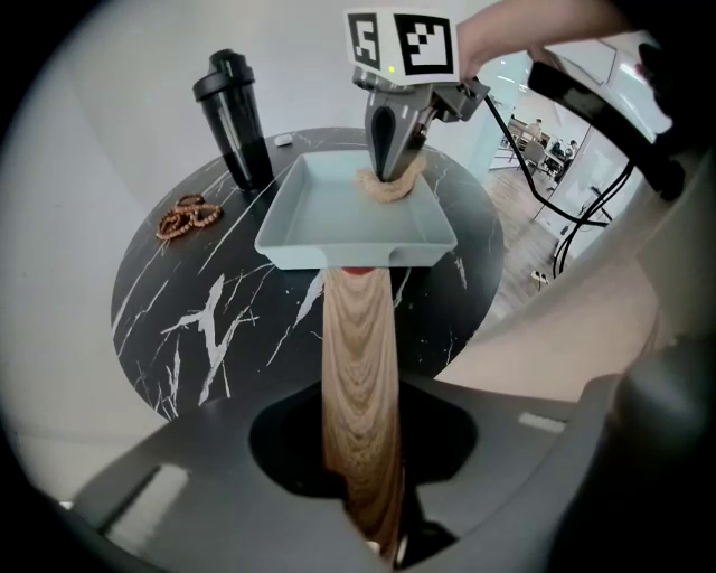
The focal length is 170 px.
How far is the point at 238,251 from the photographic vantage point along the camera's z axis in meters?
0.163

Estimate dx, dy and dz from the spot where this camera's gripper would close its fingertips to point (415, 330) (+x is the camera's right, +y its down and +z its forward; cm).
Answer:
(3.6, -1.8, 1.3)

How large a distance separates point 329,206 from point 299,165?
85 mm

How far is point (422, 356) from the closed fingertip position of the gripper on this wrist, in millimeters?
39

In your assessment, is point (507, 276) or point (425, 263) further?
point (507, 276)

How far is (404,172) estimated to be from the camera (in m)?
0.195

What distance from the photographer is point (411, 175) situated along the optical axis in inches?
7.71

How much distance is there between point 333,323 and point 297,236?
0.388 feet

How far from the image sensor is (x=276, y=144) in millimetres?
368

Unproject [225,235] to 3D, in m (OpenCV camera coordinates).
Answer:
(-0.169, -0.062, 0.178)

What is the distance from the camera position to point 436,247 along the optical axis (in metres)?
0.125

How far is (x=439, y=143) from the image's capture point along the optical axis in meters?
1.058

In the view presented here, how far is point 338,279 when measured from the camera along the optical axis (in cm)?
10.9

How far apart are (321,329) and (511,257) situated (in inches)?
59.59

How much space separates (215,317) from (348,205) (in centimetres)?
18.7

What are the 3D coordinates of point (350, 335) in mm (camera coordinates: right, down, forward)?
(-4, 27, 86)

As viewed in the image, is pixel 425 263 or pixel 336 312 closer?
pixel 336 312

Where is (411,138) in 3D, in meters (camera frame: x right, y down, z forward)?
(0.055, -0.154, 0.140)

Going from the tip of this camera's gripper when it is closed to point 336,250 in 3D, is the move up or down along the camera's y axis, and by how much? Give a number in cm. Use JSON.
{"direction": "up", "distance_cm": 7.9}

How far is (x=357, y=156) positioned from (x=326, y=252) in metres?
0.184

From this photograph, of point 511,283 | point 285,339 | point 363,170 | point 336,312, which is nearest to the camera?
point 336,312

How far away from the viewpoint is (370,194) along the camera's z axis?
204 mm

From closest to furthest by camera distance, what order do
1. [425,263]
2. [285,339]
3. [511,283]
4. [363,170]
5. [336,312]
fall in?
[336,312] → [285,339] → [425,263] → [363,170] → [511,283]

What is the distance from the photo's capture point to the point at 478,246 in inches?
6.64

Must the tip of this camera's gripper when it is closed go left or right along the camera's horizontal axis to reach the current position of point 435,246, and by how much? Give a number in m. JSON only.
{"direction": "right", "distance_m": 0.053}

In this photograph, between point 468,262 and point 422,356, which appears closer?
point 422,356

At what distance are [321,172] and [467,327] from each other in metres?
0.271
